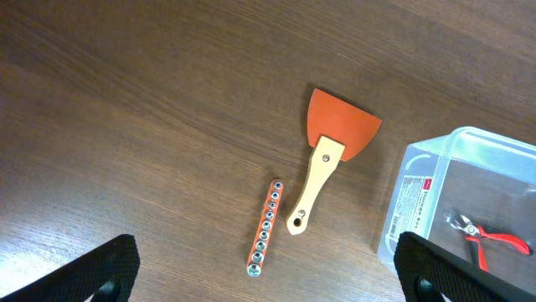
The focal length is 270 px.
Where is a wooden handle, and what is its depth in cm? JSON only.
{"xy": [328, 150], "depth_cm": 34.7}
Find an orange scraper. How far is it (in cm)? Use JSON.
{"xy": [343, 127], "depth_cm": 35.2}
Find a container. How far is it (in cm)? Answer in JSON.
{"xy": [467, 172], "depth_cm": 37.6}
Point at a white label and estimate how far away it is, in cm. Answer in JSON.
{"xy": [412, 208], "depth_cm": 30.3}
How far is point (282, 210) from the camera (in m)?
0.355
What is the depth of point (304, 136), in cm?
36.2
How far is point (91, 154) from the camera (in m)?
0.341
